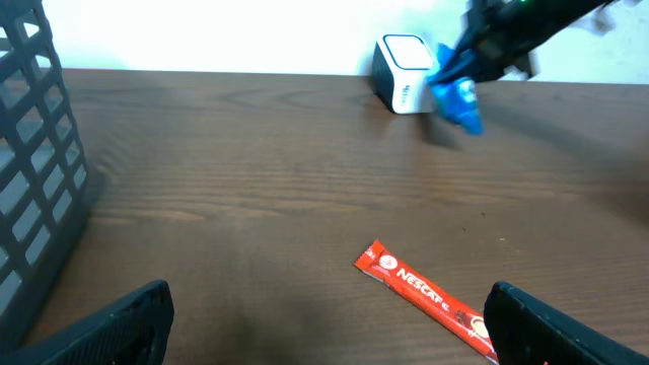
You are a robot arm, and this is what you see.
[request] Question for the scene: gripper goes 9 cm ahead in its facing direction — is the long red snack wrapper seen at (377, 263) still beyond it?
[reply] yes
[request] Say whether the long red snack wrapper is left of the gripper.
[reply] no
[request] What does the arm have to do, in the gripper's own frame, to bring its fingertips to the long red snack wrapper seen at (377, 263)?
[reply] 4.4 cm to the right, 11.4 cm down and 15.3 cm forward
